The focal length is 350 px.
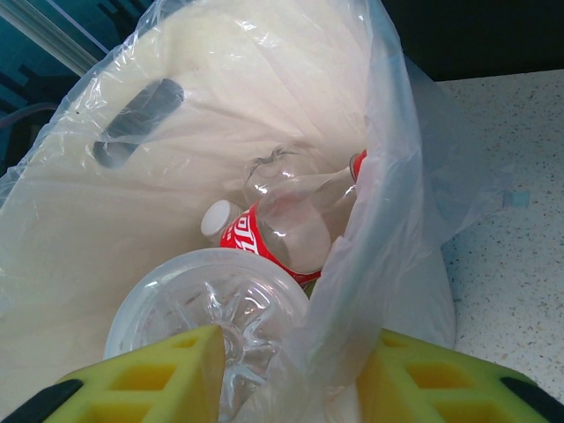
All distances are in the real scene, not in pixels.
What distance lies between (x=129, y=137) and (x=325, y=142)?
148 millimetres

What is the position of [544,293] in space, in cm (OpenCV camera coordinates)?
(23.1, 7.0, 30.3)

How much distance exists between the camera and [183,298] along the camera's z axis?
11.5 centimetres

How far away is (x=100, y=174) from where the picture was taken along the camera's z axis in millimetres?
254

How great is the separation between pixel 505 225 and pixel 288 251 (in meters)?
0.262

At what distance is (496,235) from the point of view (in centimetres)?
34.3

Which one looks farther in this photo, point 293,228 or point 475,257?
point 475,257

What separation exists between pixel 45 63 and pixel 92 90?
0.616 m

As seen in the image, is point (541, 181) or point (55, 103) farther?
point (55, 103)

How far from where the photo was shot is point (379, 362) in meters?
0.070

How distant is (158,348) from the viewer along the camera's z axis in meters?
0.076

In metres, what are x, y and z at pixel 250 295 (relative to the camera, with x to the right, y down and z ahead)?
(-0.011, 0.027, 0.115)

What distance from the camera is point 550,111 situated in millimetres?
368

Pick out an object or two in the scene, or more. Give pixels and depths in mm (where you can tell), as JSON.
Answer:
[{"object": "gripped bottle", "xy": [211, 308], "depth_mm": 115}, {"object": "clear bag", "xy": [397, 176]}]

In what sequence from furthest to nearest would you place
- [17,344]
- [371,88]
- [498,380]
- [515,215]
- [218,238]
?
1. [515,215]
2. [218,238]
3. [17,344]
4. [371,88]
5. [498,380]

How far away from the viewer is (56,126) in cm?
23.6

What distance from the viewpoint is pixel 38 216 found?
230mm

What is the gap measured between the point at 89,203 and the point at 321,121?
0.180 m
